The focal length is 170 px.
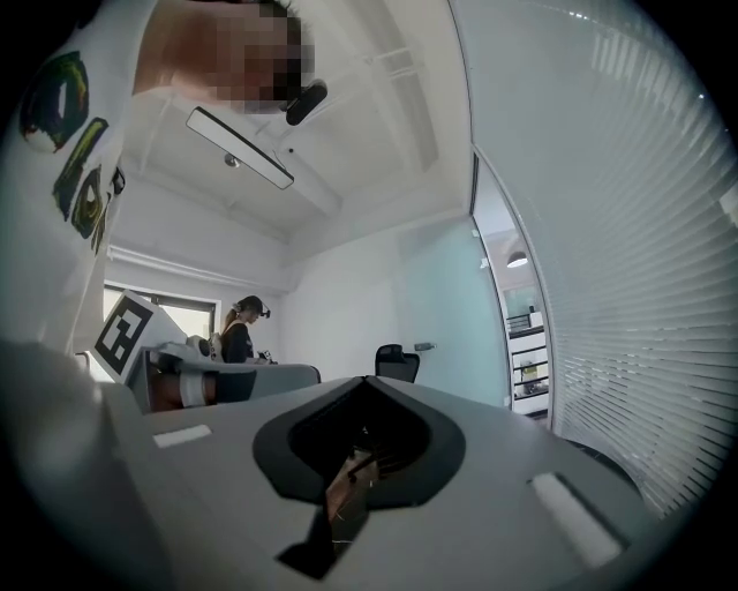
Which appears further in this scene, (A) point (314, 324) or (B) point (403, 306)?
(A) point (314, 324)

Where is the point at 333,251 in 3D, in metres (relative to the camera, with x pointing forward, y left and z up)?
(2.527, 0.527, 0.616)

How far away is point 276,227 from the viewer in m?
2.909

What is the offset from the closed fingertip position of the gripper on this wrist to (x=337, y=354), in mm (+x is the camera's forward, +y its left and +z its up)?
(2084, 412, -768)

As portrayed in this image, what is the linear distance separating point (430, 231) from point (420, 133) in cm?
137.1

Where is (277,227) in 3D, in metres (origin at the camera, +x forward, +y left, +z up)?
(2.934, 1.719, 1.205)

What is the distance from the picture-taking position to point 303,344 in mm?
2484

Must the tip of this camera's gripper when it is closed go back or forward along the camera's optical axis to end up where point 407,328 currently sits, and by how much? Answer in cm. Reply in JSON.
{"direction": "forward", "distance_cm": 175.3}

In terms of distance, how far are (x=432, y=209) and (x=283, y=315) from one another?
2.817m

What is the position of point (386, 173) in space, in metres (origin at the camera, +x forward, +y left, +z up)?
(2.402, -0.274, 1.848)

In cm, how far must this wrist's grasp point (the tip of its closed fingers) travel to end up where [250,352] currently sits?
153.1

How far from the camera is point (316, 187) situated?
2.289 meters

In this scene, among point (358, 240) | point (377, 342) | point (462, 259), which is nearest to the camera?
point (462, 259)

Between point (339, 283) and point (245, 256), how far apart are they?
1.550 meters

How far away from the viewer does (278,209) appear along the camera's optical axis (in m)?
2.563

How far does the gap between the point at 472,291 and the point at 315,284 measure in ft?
6.860

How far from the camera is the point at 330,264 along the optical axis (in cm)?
250.1

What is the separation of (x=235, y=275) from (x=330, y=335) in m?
1.530

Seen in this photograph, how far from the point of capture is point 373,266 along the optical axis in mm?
2181

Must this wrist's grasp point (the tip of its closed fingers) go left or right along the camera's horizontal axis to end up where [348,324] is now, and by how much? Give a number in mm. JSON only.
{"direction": "left", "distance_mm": 254}

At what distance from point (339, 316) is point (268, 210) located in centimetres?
215.4

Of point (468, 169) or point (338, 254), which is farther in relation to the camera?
point (338, 254)

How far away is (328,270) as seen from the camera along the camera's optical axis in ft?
8.200

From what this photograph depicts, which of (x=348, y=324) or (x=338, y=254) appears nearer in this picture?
(x=348, y=324)

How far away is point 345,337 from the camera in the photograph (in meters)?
2.181

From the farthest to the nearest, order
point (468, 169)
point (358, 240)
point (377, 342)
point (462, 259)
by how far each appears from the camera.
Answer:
1. point (358, 240)
2. point (377, 342)
3. point (462, 259)
4. point (468, 169)

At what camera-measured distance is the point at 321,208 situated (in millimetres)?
2527
